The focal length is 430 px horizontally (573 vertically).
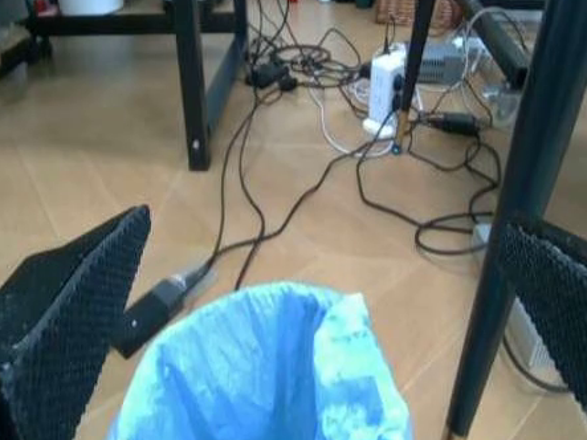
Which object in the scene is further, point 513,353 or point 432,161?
point 432,161

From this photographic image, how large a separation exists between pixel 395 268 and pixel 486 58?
1.129 metres

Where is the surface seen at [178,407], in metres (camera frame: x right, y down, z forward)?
(-0.104, 0.128, 0.391)

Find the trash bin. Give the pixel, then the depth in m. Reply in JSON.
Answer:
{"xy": [266, 404], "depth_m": 0.429}

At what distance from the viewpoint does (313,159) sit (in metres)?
1.169

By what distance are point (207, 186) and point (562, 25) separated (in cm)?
85.9

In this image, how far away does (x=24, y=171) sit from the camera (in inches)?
45.43

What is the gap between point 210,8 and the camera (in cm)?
227.9

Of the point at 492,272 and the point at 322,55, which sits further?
the point at 322,55

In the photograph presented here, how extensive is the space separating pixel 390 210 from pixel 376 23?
4.222ft

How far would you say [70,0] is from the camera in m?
2.206

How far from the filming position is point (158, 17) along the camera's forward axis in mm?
1679

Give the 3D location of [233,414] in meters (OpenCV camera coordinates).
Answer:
(-0.057, 0.142, 0.418)

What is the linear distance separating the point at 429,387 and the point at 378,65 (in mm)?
738

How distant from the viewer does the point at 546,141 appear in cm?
37.1

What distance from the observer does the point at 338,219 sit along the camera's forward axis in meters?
0.978

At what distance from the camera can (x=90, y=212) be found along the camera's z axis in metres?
1.012

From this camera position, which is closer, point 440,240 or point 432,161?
point 440,240
